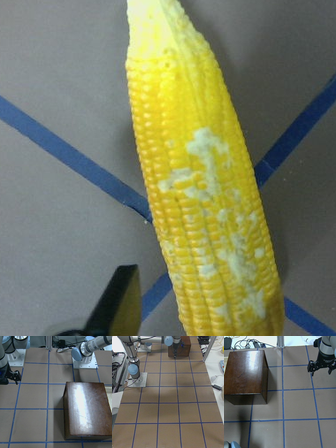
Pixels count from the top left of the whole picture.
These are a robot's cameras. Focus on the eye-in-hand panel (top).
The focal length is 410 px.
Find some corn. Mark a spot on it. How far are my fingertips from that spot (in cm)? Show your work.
Where the fingertips would meet: pixel (261, 272), depth ≈ 16.0 cm
Corn: pixel (202, 194), depth ≈ 15.6 cm
Ahead = object depth - fingertip depth = 15.6 - 16.0 = -0.4 cm
Right of the fingertips ≈ -2.3 cm
Down from the fingertips ≈ -3.1 cm
Distance = √(ahead² + right² + down²) = √((-0.4)² + (-2.3)² + (-3.1)²) = 3.9 cm
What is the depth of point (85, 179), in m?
0.191
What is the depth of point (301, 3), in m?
0.173
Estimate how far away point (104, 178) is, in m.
0.191
